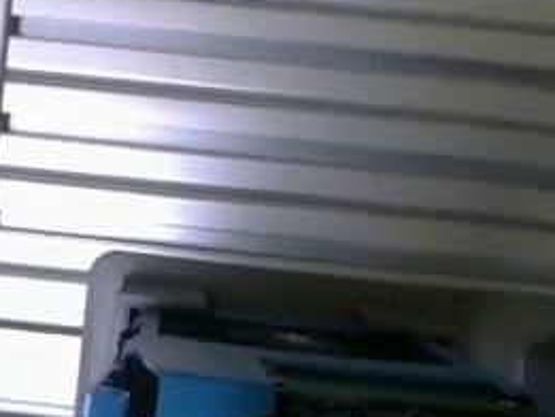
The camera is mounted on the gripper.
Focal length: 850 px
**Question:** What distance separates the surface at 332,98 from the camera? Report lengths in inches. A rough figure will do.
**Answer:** 14 inches

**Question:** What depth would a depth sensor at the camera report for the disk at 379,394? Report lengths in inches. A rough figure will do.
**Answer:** 8 inches

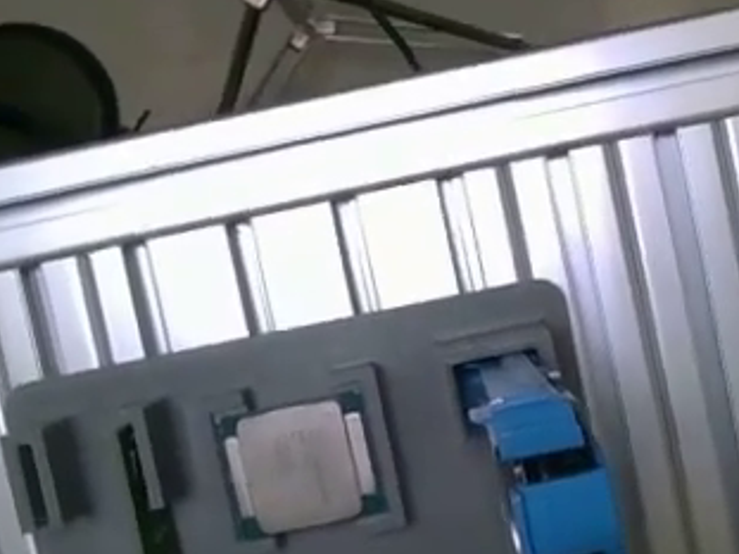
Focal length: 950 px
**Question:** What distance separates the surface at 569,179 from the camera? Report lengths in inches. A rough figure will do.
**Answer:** 13 inches

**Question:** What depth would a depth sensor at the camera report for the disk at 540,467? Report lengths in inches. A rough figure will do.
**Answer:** 8 inches

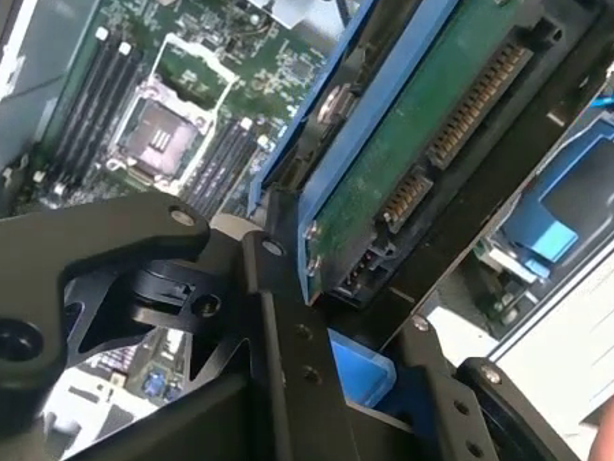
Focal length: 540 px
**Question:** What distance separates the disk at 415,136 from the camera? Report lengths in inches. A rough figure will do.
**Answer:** 4 inches

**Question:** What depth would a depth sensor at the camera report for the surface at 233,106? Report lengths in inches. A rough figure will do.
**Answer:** 19 inches

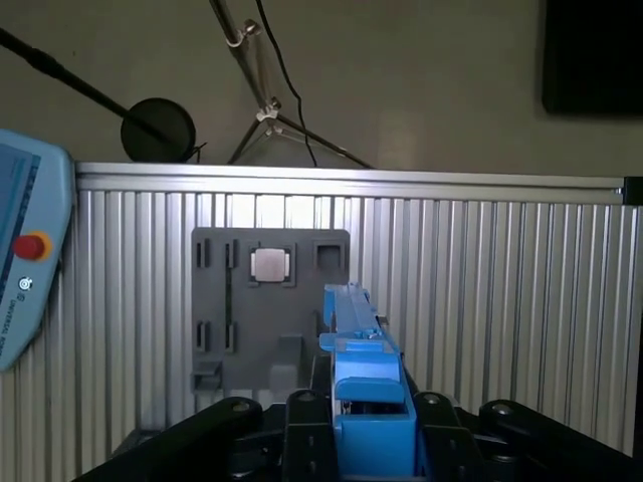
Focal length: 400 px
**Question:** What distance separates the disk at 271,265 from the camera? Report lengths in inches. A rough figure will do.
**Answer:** 20 inches

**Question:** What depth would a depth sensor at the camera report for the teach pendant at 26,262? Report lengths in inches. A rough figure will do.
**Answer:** 19 inches

